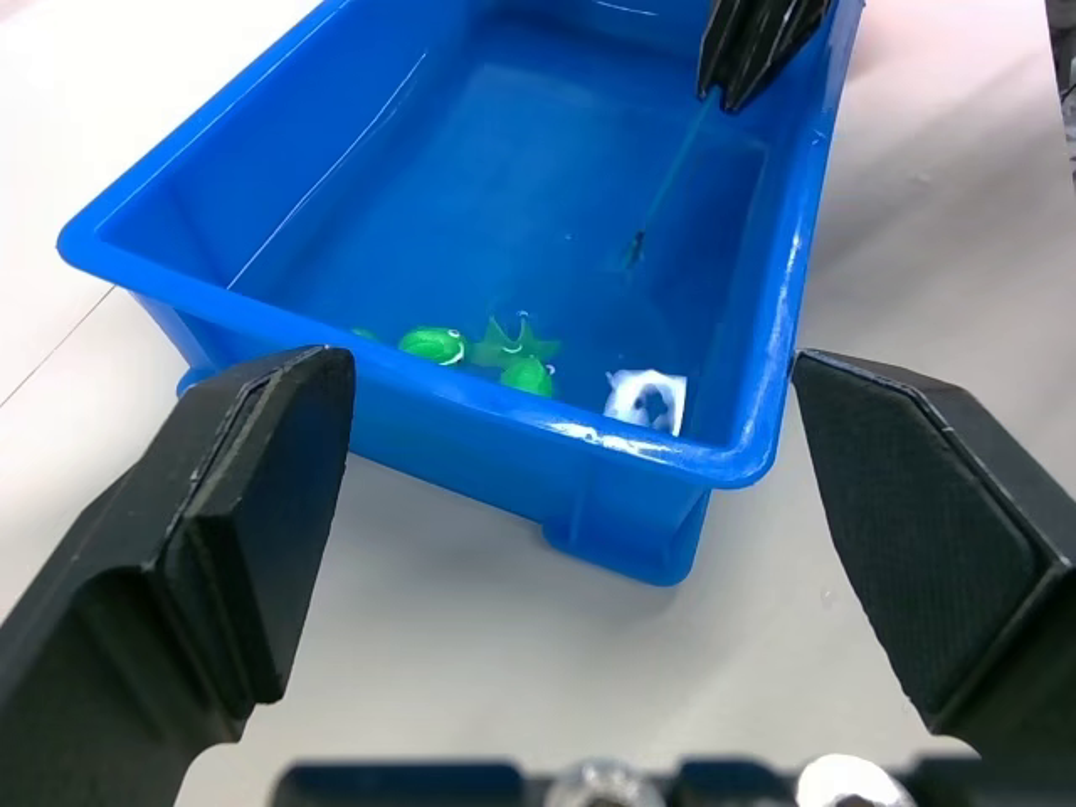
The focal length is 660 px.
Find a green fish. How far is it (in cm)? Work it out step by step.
Pixel: (525, 374)
Edge pixels: (508, 368), (552, 380)
Size in pixels = √((552 - 508)² + (380 - 368)²) = 46 px
Real size ≈ 1.6 cm
Depth = focal length · real size / size in pixels = 660 · 1.6 / 46 = 23.0 cm
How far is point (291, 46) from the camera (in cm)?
24.2
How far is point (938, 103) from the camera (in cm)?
38.3
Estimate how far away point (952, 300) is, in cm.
28.9
